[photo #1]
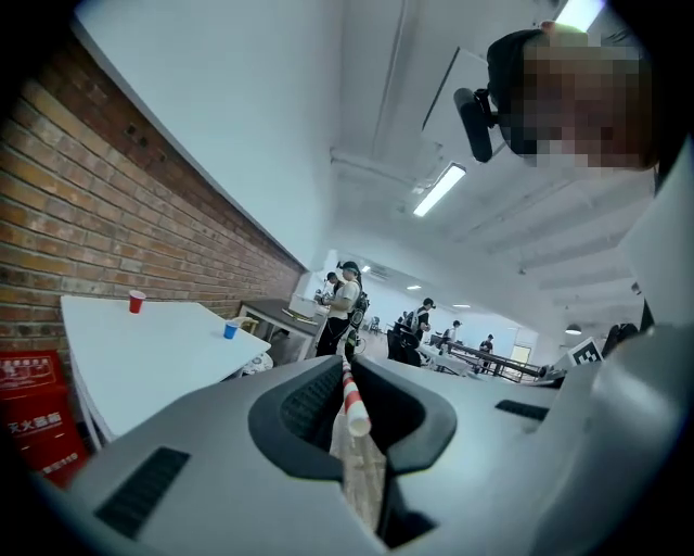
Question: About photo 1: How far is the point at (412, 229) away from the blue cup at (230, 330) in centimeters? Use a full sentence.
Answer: The estimated distance from the blue cup at (230, 330) to the point at (412, 229) is 394 cm.

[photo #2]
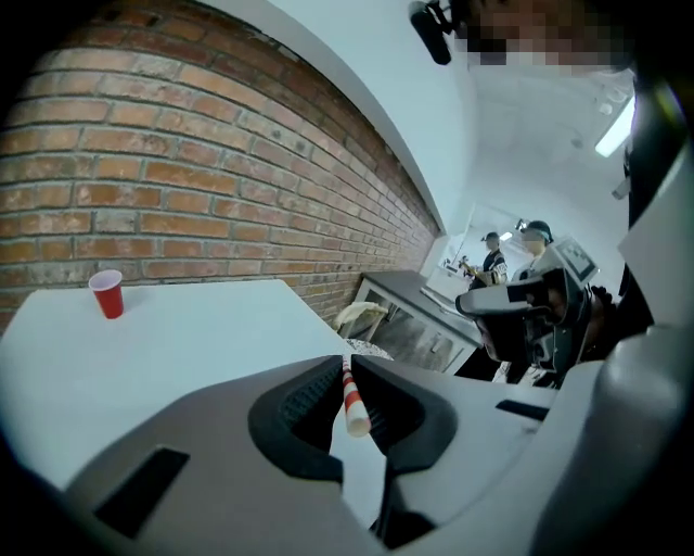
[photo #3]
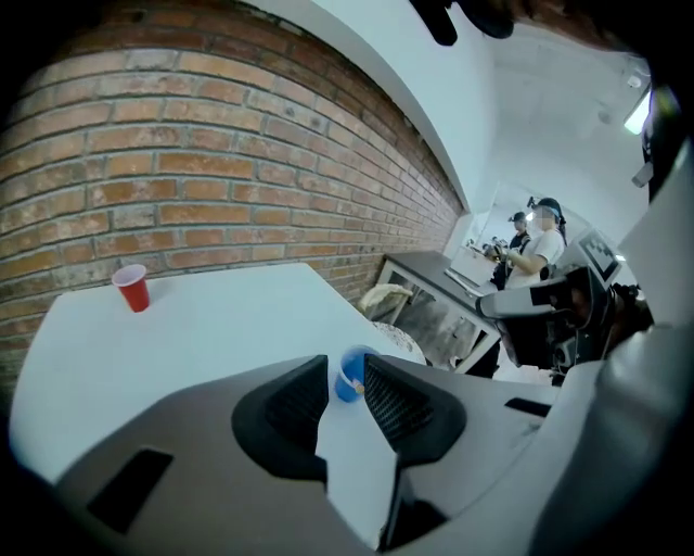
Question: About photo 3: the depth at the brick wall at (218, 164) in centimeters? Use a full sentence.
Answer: The distance between the lens and the brick wall at (218, 164) is 30 cm.

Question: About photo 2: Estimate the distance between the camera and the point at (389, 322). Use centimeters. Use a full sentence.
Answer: The point at (389, 322) sits 225 cm from the camera.

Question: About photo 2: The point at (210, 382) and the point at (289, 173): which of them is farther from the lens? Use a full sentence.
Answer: When the point at (210, 382) and the point at (289, 173) are compared by camera distance, the farther is the point at (289, 173).

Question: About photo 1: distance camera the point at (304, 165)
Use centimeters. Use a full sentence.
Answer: The camera depth at the point at (304, 165) is 146 cm.

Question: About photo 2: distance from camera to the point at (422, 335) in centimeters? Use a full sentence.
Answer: The estimated depth of the point at (422, 335) from the camera is 219 cm.

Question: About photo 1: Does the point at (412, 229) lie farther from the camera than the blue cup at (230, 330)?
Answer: Yes.

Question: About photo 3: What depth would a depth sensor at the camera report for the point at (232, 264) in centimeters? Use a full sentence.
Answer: The distance from the camera to the point at (232, 264) is 45 cm.

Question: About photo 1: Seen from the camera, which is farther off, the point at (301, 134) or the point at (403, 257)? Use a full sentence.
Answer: Of the point at (301, 134) and the point at (403, 257), the one sitting further away is the point at (403, 257).

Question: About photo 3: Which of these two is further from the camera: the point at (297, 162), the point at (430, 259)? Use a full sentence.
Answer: From the camera's viewpoint, the farther of the point at (297, 162) and the point at (430, 259) is the point at (430, 259).

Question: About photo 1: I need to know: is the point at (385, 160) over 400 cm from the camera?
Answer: No.

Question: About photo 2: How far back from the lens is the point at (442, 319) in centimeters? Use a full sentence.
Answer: Seen from the camera, the point at (442, 319) lies at a depth of 83 cm.

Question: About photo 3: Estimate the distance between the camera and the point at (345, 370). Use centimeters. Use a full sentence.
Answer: The camera depth at the point at (345, 370) is 25 cm.

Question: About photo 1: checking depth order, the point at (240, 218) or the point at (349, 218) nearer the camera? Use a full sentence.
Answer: The nearer to the camera, of the point at (240, 218) and the point at (349, 218), is the point at (240, 218).

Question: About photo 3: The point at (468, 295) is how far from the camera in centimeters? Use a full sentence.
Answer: The camera depth at the point at (468, 295) is 87 cm.

